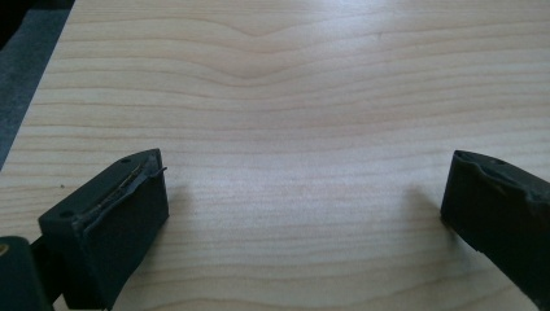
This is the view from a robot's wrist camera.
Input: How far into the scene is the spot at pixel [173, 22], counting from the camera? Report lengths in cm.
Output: ~14.5 centimetres
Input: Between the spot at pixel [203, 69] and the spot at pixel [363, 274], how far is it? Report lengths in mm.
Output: ~109 millimetres
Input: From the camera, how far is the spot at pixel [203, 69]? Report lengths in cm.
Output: ~13.2 centimetres
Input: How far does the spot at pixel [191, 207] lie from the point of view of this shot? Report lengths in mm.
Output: ~104 millimetres
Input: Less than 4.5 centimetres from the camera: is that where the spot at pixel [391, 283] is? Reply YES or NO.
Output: NO
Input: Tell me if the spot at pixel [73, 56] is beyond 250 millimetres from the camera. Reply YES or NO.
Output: NO
